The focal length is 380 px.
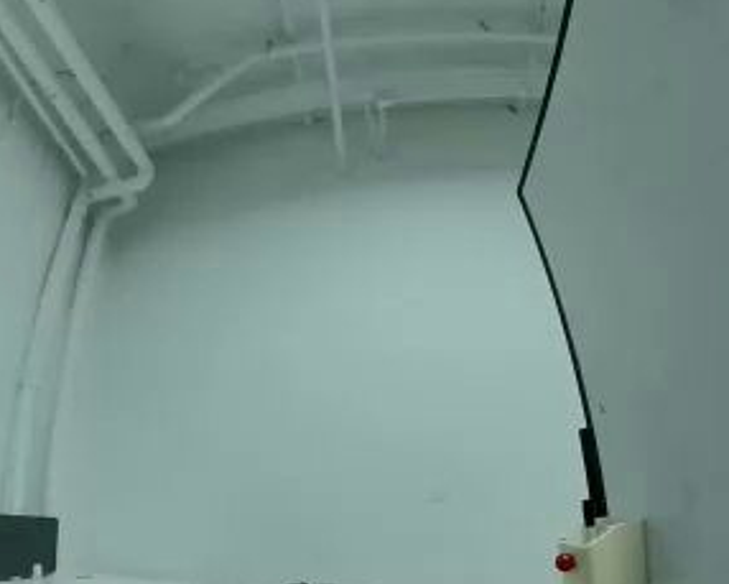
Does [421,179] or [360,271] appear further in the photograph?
[421,179]

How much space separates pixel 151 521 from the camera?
1.527 metres

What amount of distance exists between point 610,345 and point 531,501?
128.4 cm

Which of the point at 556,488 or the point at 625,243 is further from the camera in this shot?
the point at 556,488

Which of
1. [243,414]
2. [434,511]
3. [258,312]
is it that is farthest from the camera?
[258,312]

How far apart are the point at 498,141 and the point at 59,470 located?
3.784 metres

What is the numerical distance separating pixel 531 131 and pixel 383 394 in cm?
260.3

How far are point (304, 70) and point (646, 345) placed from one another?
9.972ft

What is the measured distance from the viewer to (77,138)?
2026 mm

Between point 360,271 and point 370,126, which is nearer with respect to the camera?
point 360,271

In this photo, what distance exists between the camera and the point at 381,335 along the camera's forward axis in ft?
6.959

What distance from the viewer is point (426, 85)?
2.809m

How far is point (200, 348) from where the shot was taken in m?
2.096

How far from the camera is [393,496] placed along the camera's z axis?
163.4 centimetres

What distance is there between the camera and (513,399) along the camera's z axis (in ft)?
6.249

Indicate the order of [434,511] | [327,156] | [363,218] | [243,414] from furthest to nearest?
[327,156]
[363,218]
[243,414]
[434,511]

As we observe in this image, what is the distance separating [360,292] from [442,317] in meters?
0.489

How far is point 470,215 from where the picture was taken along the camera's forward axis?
2.634m

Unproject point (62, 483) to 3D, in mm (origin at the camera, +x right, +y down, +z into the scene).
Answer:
(-1630, 970, 1514)

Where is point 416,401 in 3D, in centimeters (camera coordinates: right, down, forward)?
(27.3, 54.4, 190.0)

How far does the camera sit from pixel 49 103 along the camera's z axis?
1.888m

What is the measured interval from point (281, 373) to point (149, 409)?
31.50 inches

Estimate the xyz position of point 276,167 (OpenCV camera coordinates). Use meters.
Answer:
(-0.654, -0.981, 2.964)
